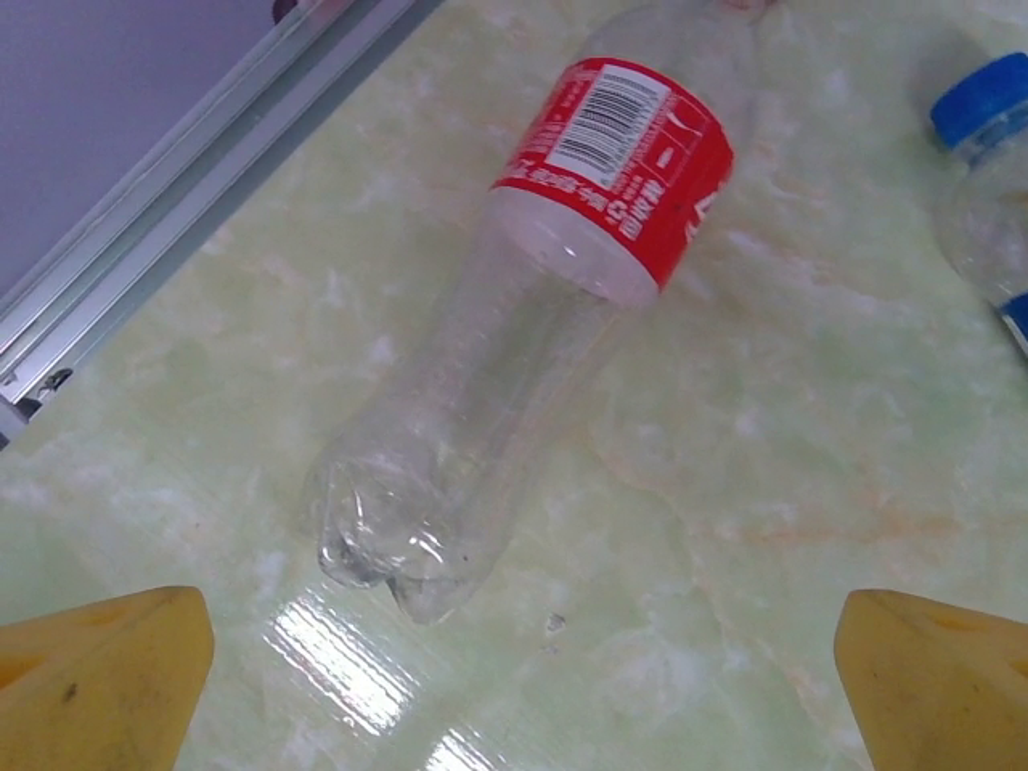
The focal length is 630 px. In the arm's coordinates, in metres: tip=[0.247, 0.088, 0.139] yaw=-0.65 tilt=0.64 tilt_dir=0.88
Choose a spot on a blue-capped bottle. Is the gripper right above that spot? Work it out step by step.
Blue-capped bottle: at (988, 145)
Where the gripper would land: (512, 516)
Gap right in the image: about 0.157 m
Gap up in the image: about 0.126 m
Image right, in the arm's axes = (cos(yaw), sin(yaw)) = (cos(-0.65), sin(-0.65)) = (0.796, -0.605)
Image up, in the arm's axes = (-sin(yaw), cos(yaw)) = (0.605, 0.796)
Move = gap right * image right + gap up * image up = 0.157 * (0.796, -0.605) + 0.126 * (0.605, 0.796) = (0.201, 0.005) m
Goal = tip + move = (0.247, 0.088) + (0.201, 0.005) = (0.448, 0.093) m
Length of the move = sqrt(0.201^2 + 0.005^2) = 0.201 m
Lined up (within 0.02 m)? 0.201 >= 0.02, so no
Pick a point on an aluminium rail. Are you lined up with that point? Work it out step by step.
Aluminium rail: at (161, 209)
Where the gripper would land: (512, 516)
Gap right in the image: about -0.149 m
Gap up in the image: about 0.122 m
Image right, in the arm's axes = (cos(yaw), sin(yaw)) = (cos(-0.65), sin(-0.65)) = (0.796, -0.605)
Image up, in the arm's axes = (-sin(yaw), cos(yaw)) = (0.605, 0.796)
Move = gap right * image right + gap up * image up = -0.149 * (0.796, -0.605) + 0.122 * (0.605, 0.796) = (-0.045, 0.187) m
Goal = tip + move = (0.247, 0.088) + (-0.045, 0.187) = (0.202, 0.275) m
Length of the move = sqrt((-0.045)^2 + 0.187^2) = 0.192 m
Lined up (within 0.02 m)? 0.192 >= 0.02, so no
